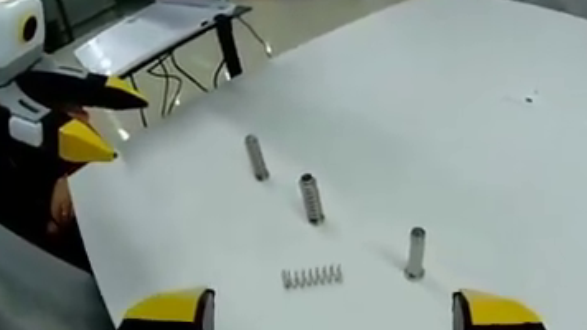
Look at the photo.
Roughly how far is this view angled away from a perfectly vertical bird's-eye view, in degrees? 52
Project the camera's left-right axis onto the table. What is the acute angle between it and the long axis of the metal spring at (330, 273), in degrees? 1
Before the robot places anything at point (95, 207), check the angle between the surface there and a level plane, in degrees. 0
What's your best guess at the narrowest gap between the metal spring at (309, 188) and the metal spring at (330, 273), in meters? 0.050
